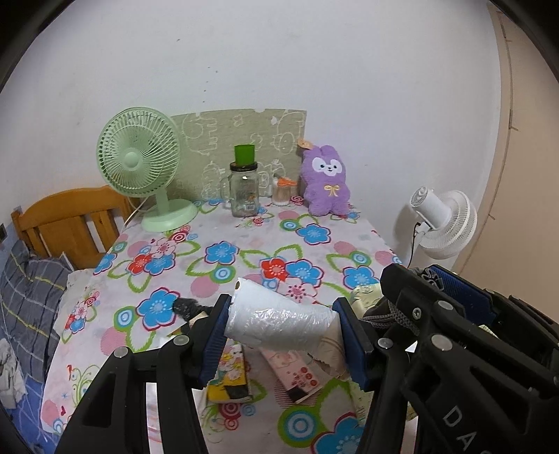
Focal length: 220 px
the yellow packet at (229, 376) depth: 0.210m
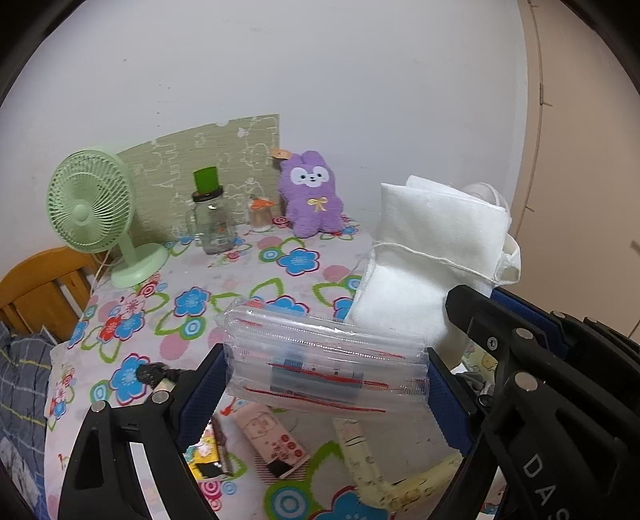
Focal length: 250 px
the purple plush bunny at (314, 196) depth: 0.526m
